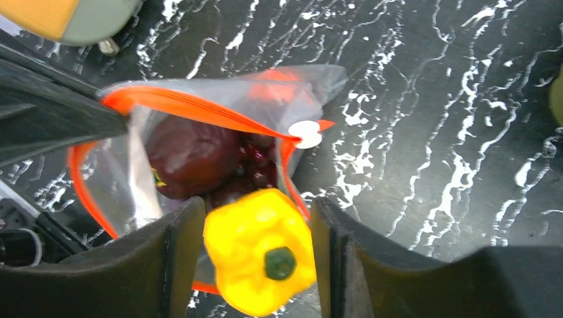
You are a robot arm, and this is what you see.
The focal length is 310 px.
[request] Tell me whether the point at 191,132 is closer to the camera than the point at 242,244. True or false?
[reply] False
[request] in the picture how much farther away the point at 181,91 is than the point at 334,277
[reply] ~5.3 cm
[request] If you stretched a string from the point at 196,66 straight to the point at 516,147, how long would it be?
[reply] ~39.4 cm
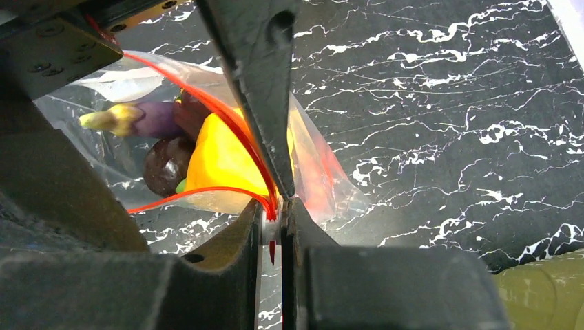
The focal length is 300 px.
[request] Tell me whether the point at 65,73 is closer to the camera than the point at 163,221. True or false?
[reply] True
[request] in the picture how much farther away the point at 301,67 is than the point at 381,254
[reply] ~39.3 cm
[request] If you stretched a string from the point at 381,254 straight to the point at 163,221, how long would it be?
[reply] ~38.0 cm
